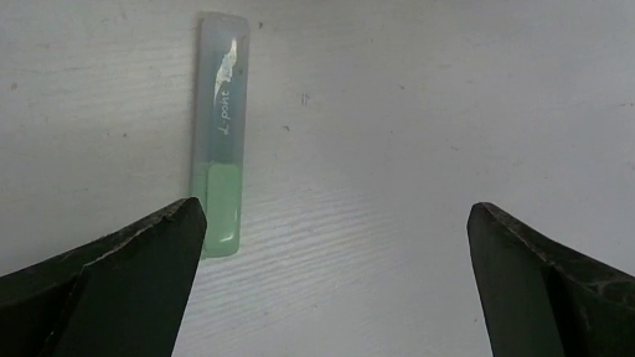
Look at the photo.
In this image, the depth of the green highlighter near (221, 91) is roughly 9.1 in.
Centering the tool tip on the green highlighter near (221, 91) calls for a sideways translation of 2.2 in left.
